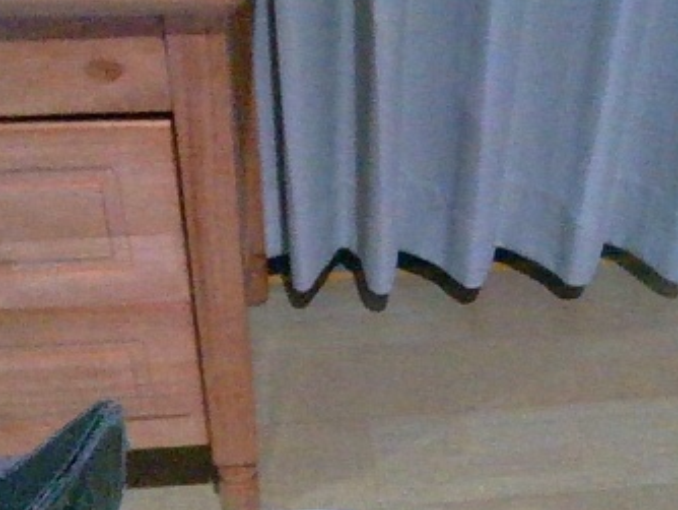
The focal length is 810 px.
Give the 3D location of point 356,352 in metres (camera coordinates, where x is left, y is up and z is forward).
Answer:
(-0.023, -0.122, 1.013)

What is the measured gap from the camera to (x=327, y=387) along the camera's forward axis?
0.961 metres

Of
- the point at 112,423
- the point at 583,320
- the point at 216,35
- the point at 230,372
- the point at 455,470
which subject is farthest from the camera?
the point at 583,320

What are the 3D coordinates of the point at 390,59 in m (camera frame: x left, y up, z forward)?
(-0.054, 0.202, 0.834)

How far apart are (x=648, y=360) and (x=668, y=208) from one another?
203mm

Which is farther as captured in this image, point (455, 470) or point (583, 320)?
point (583, 320)

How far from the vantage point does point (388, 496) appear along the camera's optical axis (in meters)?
0.822

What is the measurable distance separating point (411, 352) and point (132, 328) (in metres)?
0.464

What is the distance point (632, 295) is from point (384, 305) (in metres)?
0.342

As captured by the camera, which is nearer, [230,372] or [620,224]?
[230,372]

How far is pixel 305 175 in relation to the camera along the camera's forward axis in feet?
2.875

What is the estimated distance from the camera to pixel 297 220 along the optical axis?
896 mm

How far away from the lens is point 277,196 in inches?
36.47

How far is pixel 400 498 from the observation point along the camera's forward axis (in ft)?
2.686

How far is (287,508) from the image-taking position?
80.8 centimetres

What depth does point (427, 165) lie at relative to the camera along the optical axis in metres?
0.913

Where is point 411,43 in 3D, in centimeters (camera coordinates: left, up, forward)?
(-7.7, 22.3, 84.9)

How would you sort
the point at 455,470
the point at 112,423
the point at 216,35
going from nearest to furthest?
the point at 112,423, the point at 216,35, the point at 455,470

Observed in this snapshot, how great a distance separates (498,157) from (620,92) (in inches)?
5.86

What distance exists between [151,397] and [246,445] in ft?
0.313

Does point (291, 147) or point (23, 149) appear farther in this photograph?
point (291, 147)

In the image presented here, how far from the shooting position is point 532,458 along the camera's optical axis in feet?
2.852

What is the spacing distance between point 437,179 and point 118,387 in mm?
440
